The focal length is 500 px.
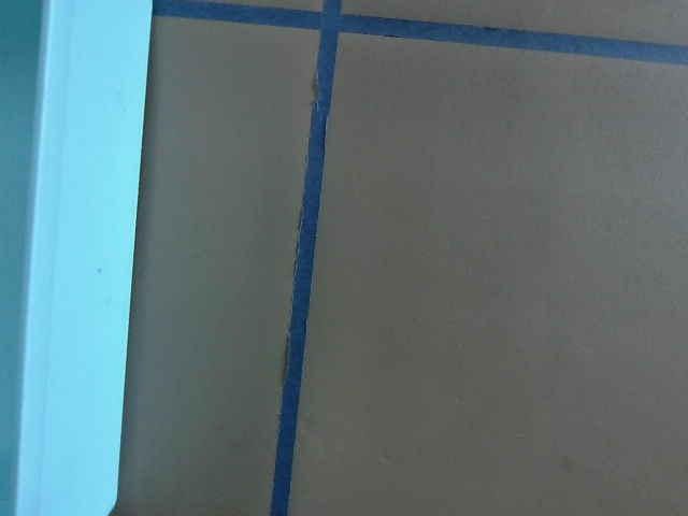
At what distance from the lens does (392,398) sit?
11.55 inches

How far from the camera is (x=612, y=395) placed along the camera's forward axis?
290 mm

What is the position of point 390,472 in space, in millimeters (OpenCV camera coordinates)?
(28, 129, 295)

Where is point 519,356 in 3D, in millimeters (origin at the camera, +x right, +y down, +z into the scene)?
(103, 59, 291)

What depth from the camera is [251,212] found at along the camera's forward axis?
0.954ft

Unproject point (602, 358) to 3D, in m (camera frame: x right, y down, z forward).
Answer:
(0.151, 0.060, 0.290)

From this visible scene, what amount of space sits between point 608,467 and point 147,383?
278 millimetres

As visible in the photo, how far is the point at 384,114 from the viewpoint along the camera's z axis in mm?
286

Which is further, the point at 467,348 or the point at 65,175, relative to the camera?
the point at 467,348

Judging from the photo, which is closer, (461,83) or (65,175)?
(65,175)

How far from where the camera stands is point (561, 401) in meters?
0.291

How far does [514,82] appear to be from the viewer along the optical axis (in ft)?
0.932

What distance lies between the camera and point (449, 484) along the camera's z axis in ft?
0.966

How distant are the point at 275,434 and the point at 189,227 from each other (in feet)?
0.438

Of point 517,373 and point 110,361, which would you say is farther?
point 517,373

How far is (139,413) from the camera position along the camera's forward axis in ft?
0.975

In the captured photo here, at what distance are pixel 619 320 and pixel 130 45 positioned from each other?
30.5 cm

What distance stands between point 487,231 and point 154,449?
23.7 cm

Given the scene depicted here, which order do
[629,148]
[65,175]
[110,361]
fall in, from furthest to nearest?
1. [629,148]
2. [110,361]
3. [65,175]

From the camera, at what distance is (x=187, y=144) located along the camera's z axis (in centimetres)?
29.0

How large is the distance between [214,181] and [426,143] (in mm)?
125

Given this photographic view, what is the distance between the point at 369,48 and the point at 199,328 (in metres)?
0.191

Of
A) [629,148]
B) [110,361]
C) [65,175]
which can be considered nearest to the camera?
[65,175]
